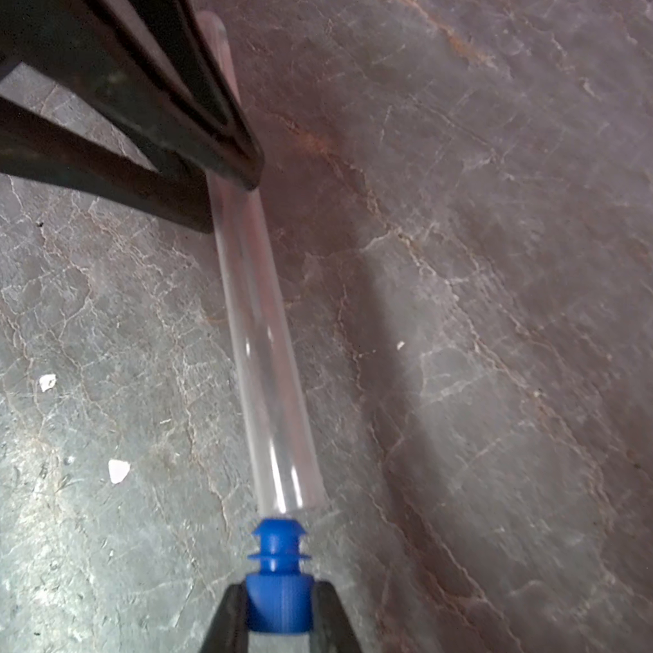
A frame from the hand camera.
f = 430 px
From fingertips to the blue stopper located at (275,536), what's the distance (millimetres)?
17
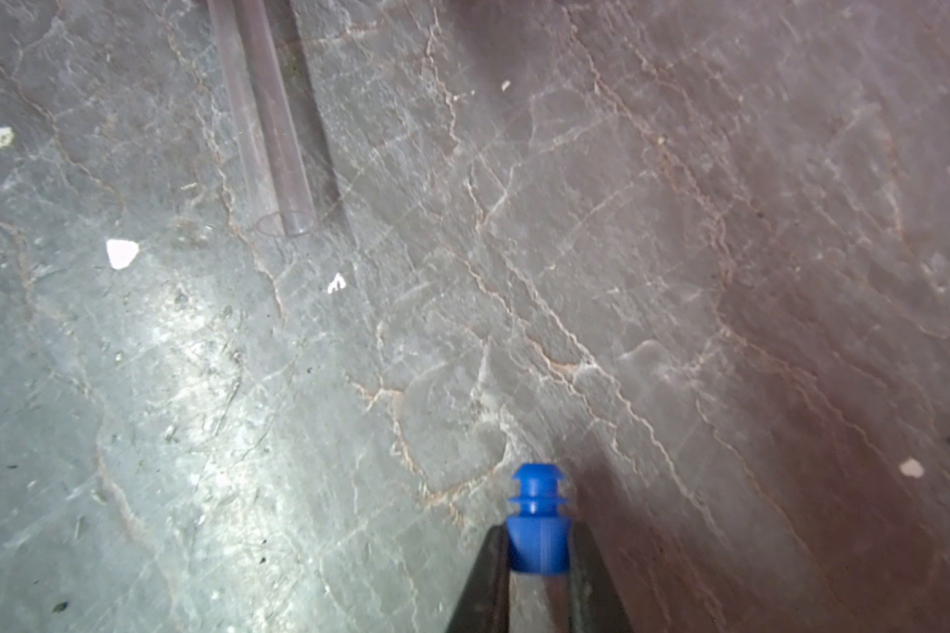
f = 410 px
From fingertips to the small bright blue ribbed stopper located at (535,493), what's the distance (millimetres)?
15
